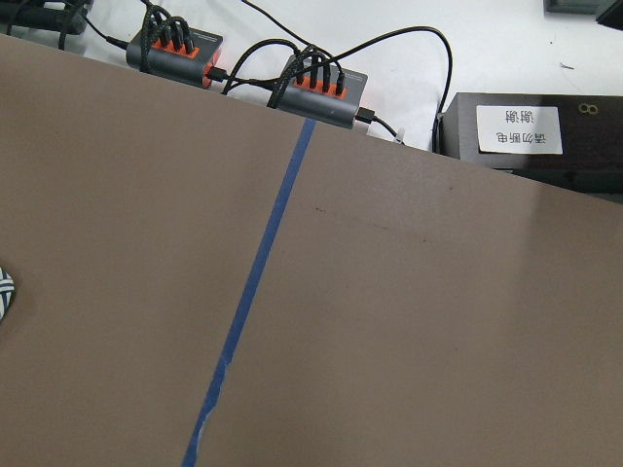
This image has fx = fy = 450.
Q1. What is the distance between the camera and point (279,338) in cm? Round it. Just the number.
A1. 37

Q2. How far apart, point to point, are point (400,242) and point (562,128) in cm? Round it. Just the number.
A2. 21

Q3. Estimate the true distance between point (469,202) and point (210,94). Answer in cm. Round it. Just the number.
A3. 25

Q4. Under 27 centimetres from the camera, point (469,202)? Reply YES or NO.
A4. NO

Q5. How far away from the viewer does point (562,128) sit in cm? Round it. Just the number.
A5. 44

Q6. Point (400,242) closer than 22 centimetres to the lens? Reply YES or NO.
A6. NO

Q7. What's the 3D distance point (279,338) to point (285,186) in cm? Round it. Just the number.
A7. 13

